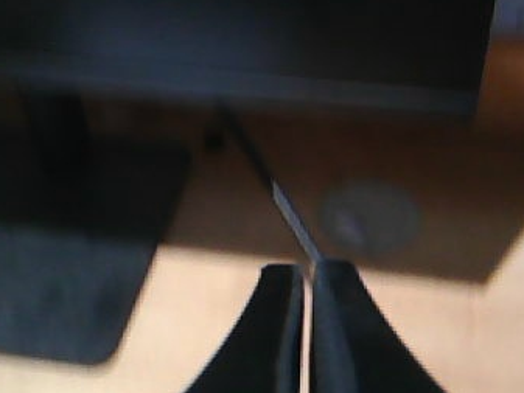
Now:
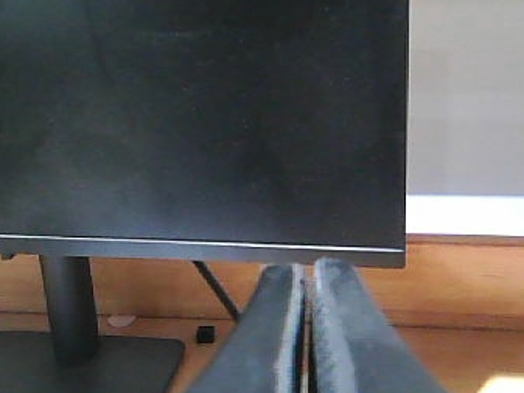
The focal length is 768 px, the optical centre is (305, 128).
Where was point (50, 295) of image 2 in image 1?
[27, 105]
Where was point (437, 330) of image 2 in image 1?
[483, 145]
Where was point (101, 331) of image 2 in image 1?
[92, 129]
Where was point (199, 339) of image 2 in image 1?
[207, 147]
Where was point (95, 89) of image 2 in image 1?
out of view
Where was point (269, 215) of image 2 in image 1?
[300, 45]
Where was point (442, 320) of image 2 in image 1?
[489, 134]
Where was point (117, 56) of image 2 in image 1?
out of view
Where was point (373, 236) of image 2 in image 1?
[439, 74]
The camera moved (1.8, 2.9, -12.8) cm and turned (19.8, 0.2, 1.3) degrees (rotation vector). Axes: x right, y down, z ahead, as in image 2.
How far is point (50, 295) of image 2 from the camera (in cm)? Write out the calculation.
Match in image 1: (27, 105)
Lens distortion: small
Without the rotation = (27, 105) rotated by (-19.8, -0.2, -1.3) degrees = (12, 386)
Disparity in y = 386 - 295 = 91 px
Pixels from centre = 386 - 128 = 258 px
Depth = (focal length * move down - pixels from centre * move ahead) / disparity = (768 * 2.9 - 258 * (-12.8)) / 91 = (2227.2 - (-3302.4)) / 91 = 5529.6 / 91 = 60.8 cm
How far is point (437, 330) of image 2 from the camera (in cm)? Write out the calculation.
Match in image 1: (483, 145)
Lens distortion: small
Without the rotation = (483, 145) rotated by (-19.8, -0.2, -1.3) degrees = (496, 419)
Disparity in y = 419 - 330 = 89 px
Pixels from centre = 419 - 128 = 291 px
Depth = (focal length * move down - pixels from centre * move ahead) / disparity = (768 * 2.9 - 291 * (-12.8)) / 89 = (2227.2 - (-3724.8)) / 89 = 5952 / 89 = 66.9 cm
